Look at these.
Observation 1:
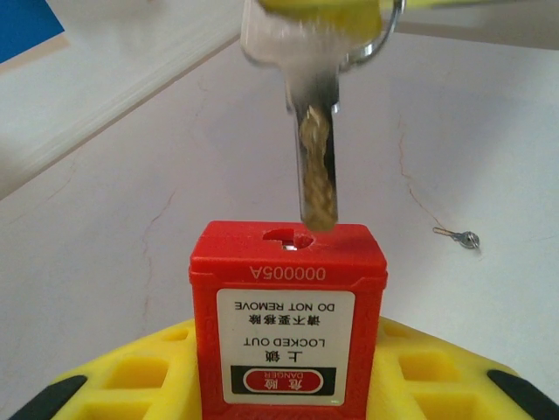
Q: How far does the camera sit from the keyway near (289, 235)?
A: 7.6 cm
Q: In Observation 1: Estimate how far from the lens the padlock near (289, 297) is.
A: 6.7 cm
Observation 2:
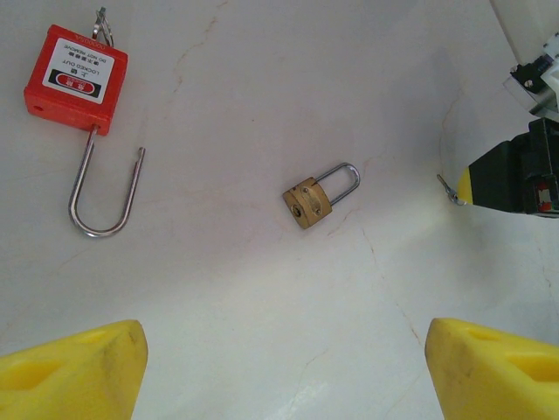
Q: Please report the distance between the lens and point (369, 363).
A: 24.2 cm
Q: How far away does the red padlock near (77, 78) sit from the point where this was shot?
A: 17.6 cm
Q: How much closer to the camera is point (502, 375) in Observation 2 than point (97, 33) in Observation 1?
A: 40.8 cm
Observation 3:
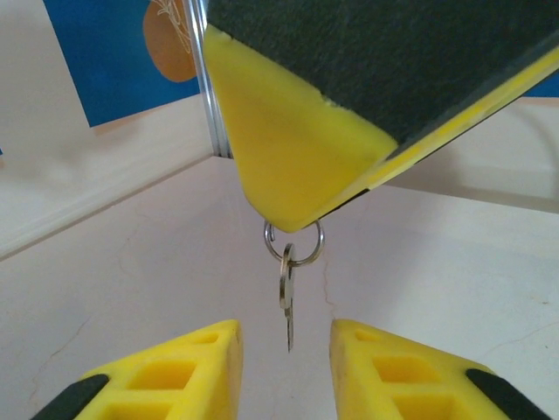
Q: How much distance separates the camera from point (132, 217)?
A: 53.2 cm
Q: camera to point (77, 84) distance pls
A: 51.4 cm
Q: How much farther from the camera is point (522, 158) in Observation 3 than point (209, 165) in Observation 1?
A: 8.8 cm
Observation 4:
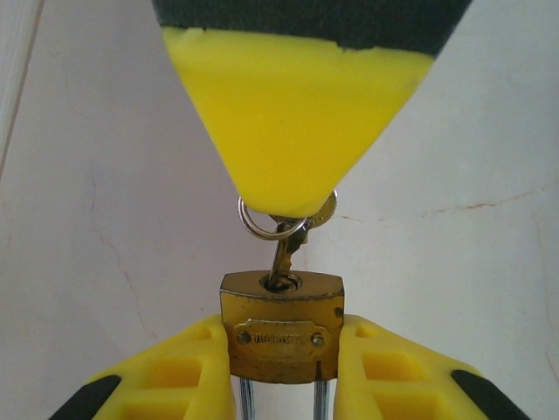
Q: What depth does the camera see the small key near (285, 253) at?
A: 8.2 cm
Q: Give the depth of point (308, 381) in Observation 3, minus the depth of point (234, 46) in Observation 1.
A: -34.9 cm
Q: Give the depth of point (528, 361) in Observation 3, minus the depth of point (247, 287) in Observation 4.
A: 17.8 cm
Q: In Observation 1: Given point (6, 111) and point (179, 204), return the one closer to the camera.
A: point (179, 204)
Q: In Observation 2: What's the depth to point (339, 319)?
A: 24.0 cm
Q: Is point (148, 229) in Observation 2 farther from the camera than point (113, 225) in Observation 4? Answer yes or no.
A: no
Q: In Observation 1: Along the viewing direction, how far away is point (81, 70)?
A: 47.1 cm
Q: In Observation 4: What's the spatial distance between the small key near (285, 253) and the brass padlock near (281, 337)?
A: 2.0 cm
